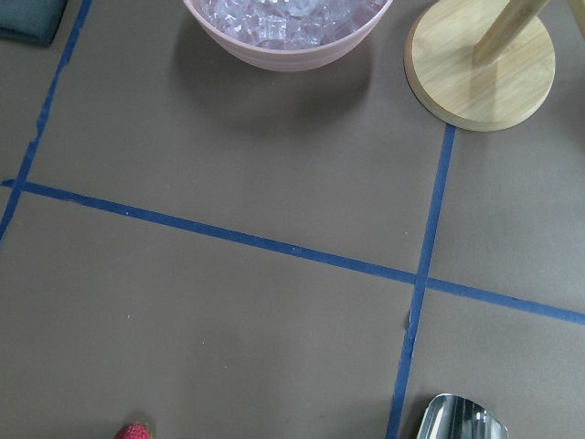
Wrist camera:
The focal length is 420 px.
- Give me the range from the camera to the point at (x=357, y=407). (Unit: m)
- 0.375 m or so.
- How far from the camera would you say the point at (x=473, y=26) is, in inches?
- Roughly 16.6 in from the viewpoint.
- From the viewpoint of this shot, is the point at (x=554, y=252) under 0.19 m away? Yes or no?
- No.
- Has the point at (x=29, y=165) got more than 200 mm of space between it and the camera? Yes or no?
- Yes.
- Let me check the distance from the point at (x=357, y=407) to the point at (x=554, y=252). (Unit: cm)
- approx 23.3 cm
